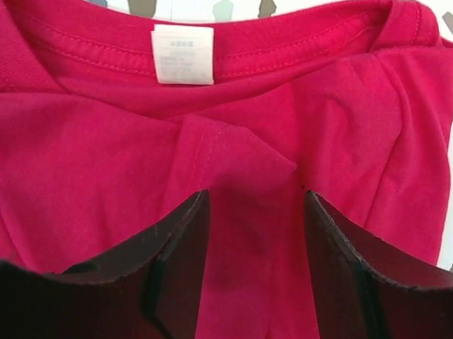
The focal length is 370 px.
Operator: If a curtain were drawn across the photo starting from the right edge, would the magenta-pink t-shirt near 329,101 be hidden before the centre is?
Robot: yes
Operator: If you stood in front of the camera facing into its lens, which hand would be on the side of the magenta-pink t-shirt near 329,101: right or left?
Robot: left
